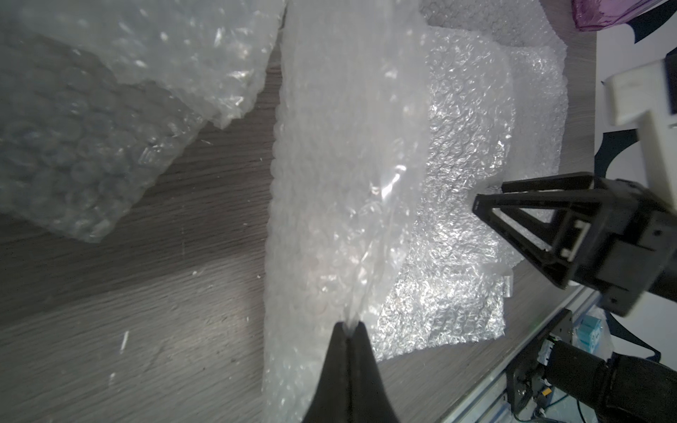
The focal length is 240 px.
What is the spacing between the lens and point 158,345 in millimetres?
127

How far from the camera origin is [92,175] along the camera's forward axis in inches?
4.13

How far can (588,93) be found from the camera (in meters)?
0.428

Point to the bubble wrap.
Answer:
[340, 176]

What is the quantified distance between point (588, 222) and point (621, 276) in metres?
0.036

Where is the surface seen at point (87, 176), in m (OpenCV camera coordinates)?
(-0.113, -0.011, 0.104)

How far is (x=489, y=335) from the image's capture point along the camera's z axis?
291 mm

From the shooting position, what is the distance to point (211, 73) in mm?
81

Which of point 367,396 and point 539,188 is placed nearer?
point 367,396

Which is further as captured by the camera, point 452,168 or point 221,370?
point 452,168

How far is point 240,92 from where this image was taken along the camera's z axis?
0.092 metres

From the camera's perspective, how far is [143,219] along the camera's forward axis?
0.394ft

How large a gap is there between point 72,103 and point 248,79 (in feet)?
0.247

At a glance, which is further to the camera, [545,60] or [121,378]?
[545,60]

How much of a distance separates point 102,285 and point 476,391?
14.75 inches

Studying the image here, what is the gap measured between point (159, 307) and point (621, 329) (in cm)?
83.5

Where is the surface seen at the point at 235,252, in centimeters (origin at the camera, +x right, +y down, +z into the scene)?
(-6.6, 2.8, 14.3)

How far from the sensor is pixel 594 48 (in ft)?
1.422
